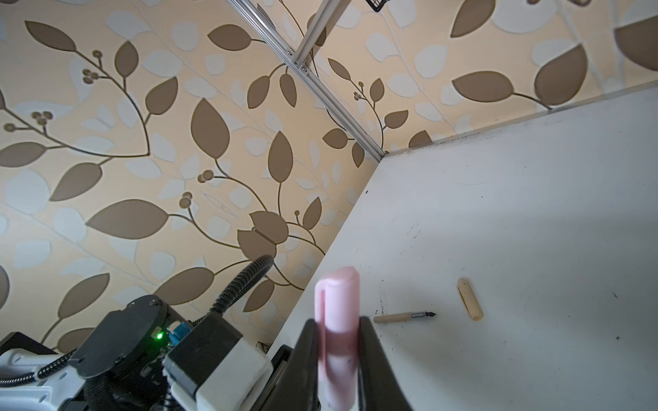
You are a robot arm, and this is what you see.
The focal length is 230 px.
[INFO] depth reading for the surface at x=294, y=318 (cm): 65.2
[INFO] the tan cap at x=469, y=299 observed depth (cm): 32.4
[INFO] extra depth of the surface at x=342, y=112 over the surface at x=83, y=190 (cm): 27.7
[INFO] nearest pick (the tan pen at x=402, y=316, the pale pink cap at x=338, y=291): pale pink cap
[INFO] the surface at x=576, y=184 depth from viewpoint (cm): 31.8
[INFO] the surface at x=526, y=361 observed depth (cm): 25.2
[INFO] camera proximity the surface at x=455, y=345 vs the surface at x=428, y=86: surface at x=455, y=345
